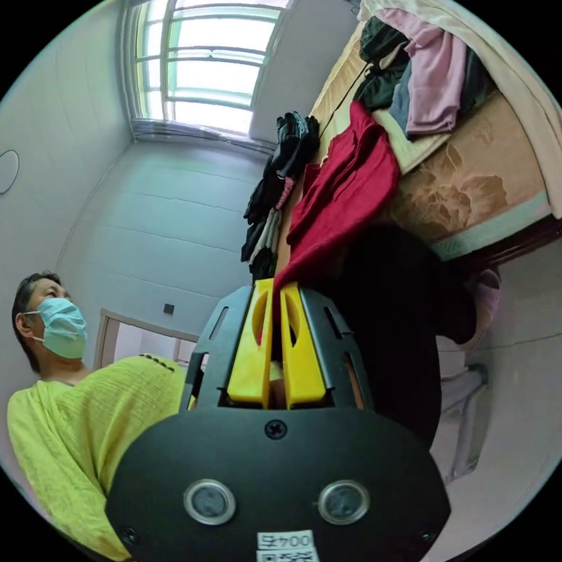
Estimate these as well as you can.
Question: From where the camera is, is point (241, 129) the more distant one compared to point (158, 282)? (Y/N)
Answer: Y.

Question: Out of point (157, 201) and point (321, 391), which one is the farther away?
Answer: Point (157, 201).

Question: what is distance of point (233, 262) to the camera
Answer: 7.3 feet.

Question: Depth estimate for point (154, 213), please.
Answer: 6.7 feet.

